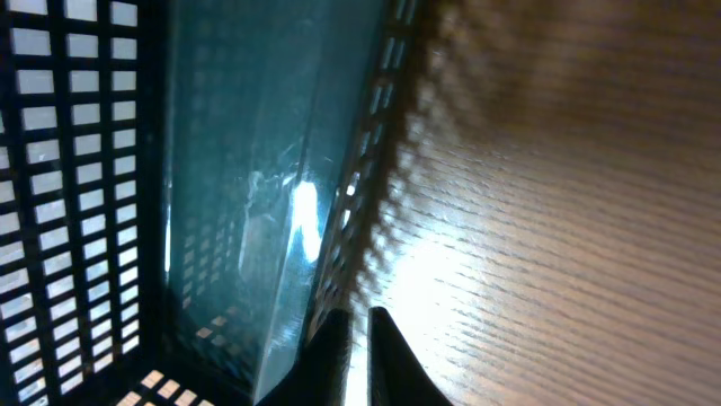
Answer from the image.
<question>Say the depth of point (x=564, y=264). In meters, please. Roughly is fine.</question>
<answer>Approximately 0.13 m.</answer>
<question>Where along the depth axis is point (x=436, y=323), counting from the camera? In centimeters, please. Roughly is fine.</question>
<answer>16 cm.</answer>
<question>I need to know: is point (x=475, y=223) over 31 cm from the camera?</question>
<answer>No.</answer>
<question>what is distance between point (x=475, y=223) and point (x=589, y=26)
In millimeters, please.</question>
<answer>Around 72 mm, point to point.</answer>
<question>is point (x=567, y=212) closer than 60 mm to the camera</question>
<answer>No.</answer>
